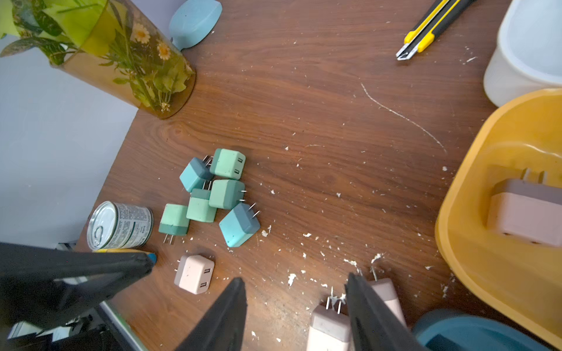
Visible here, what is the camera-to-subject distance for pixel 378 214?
24.1cm

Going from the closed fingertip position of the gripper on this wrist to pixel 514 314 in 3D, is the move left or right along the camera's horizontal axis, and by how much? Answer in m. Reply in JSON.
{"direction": "right", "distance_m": 0.146}

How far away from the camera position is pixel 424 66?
0.271 metres

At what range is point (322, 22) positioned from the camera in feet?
1.228

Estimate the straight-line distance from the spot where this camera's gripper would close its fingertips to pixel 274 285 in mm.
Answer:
192

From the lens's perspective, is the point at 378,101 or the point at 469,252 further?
the point at 378,101

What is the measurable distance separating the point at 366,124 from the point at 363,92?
5.2 centimetres

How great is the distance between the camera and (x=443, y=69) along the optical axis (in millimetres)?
260

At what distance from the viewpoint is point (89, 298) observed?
137 mm

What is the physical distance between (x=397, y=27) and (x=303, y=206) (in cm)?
29.7

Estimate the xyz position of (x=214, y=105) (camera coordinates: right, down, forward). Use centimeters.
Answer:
(-16.4, -14.5, 43.0)

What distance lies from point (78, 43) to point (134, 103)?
0.124 meters

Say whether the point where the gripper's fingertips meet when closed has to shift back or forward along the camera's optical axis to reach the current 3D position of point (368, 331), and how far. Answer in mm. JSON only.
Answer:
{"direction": "back", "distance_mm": 25}

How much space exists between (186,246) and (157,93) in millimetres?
315

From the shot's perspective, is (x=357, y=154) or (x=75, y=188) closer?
(x=357, y=154)

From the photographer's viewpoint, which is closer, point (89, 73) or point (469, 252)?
point (469, 252)

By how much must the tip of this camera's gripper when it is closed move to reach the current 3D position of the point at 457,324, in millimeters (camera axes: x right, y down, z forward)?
(117, 47, 43)

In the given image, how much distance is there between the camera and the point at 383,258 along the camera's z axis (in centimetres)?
22.6

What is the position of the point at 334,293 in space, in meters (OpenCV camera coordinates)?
(0.053, 0.130, 0.235)

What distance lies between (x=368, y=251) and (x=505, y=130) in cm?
17.3

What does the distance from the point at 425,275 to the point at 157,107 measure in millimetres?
563

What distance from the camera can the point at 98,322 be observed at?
1.198 feet

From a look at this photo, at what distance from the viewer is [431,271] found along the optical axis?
0.205m

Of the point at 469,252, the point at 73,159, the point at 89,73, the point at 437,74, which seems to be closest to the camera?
the point at 469,252

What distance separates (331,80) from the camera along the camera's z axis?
12.83 inches

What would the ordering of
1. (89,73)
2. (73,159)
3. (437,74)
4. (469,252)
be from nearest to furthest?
1. (469,252)
2. (437,74)
3. (89,73)
4. (73,159)

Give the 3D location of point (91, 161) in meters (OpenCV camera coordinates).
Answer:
(-0.506, -0.036, 0.500)
